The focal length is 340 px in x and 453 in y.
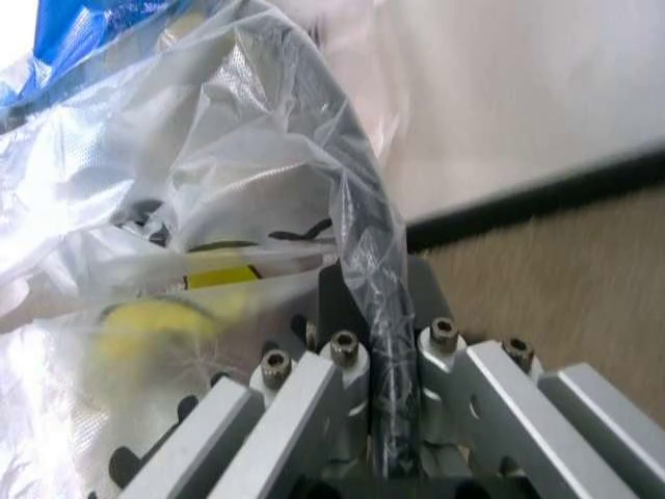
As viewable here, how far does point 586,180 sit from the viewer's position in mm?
427

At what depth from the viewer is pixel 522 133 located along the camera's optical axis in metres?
0.404

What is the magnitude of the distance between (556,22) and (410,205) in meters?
0.224

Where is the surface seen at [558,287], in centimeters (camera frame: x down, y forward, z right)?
(3.3, 40.5, 27.8)

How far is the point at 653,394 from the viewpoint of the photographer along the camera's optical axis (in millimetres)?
319

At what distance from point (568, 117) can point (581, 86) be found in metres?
0.028

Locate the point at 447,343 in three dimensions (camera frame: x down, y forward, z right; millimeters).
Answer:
(18, 89, 31)

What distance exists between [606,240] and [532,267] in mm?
83

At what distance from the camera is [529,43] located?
347 millimetres

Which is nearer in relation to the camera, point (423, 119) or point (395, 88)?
point (395, 88)

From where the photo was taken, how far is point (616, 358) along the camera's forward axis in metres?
0.345

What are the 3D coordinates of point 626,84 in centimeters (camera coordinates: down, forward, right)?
(-13.4, 36.0, 32.0)

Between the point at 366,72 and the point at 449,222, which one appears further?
the point at 449,222

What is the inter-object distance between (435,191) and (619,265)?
218 millimetres

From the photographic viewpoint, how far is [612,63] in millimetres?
350

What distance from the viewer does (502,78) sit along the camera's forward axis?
371 millimetres

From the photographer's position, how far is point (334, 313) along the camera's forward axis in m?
0.103

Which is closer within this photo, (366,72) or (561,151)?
(366,72)

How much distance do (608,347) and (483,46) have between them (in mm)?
273

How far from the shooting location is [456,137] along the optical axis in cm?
41.6

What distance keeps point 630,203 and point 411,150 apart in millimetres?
272
